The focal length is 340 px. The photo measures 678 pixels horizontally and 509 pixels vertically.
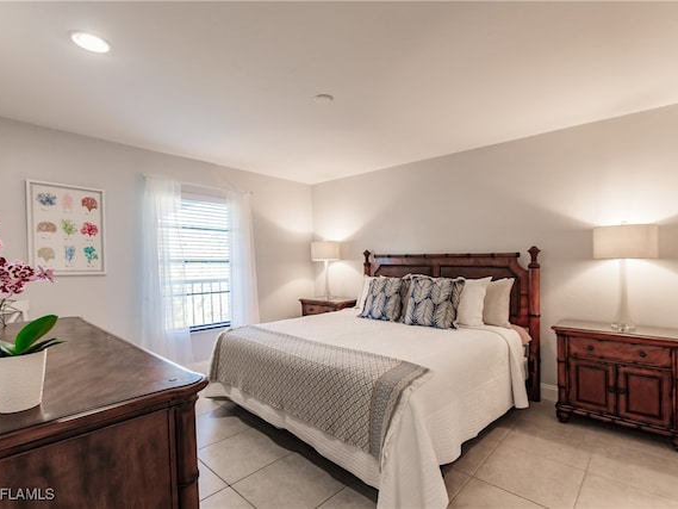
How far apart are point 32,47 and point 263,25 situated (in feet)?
4.27

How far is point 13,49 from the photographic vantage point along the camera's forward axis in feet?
6.44

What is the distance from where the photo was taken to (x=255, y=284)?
441 centimetres

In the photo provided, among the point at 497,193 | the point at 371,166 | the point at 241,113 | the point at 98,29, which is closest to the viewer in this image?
the point at 98,29

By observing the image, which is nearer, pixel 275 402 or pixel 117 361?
pixel 117 361

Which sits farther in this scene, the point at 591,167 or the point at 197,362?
the point at 197,362

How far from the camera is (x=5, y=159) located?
2.89 metres

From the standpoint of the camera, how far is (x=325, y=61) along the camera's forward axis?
2.05m

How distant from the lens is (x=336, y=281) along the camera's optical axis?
5018 millimetres

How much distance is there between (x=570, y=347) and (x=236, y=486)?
2560mm

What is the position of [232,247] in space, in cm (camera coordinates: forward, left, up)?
(432, 131, 9)

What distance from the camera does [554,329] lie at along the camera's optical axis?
8.72 feet

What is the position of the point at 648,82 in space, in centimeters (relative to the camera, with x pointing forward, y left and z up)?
(222, -210, 116)

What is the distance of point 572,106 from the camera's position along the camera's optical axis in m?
2.57

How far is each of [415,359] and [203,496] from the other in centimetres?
143

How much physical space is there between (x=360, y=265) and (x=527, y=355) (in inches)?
90.9

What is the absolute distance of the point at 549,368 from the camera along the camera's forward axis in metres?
3.09

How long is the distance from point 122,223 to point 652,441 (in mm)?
4778

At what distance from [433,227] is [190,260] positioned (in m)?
2.82

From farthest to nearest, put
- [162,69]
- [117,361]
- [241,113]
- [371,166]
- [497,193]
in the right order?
[371,166] > [497,193] > [241,113] > [162,69] > [117,361]

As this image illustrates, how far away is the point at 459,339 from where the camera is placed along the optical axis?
2487 millimetres

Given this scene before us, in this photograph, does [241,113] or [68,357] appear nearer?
[68,357]

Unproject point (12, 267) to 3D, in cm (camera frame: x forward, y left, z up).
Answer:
(87, 79, -3)
